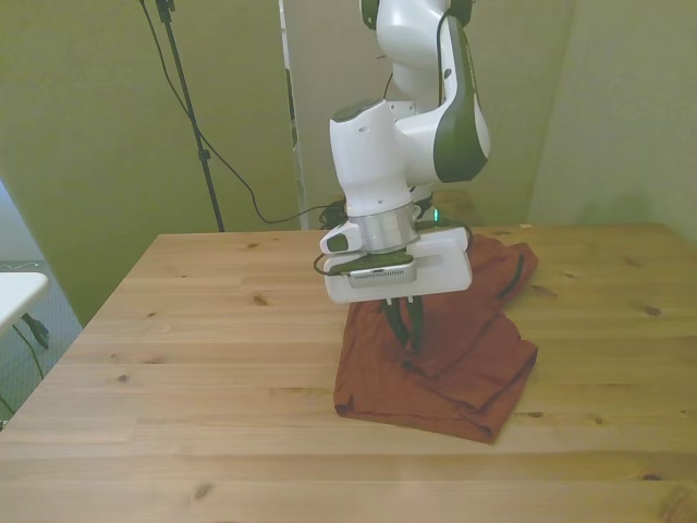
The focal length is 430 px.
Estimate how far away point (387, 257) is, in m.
0.551
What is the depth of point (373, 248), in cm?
54.0
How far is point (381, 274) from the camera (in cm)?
57.6
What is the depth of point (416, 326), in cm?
59.6
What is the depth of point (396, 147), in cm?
51.5
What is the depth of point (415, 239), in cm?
54.8
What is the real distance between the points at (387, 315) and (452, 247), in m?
0.139
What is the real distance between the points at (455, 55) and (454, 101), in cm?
8.0
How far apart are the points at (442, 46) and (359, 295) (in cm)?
36.4
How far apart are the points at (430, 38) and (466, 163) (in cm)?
20.8
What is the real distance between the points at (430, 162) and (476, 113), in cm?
8.1
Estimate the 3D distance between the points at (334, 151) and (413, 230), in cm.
13.8
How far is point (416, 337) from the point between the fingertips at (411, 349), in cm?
3.1
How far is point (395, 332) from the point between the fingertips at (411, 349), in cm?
3.8
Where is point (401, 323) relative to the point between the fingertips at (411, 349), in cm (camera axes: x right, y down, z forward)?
-1.6, -4.0, -1.4
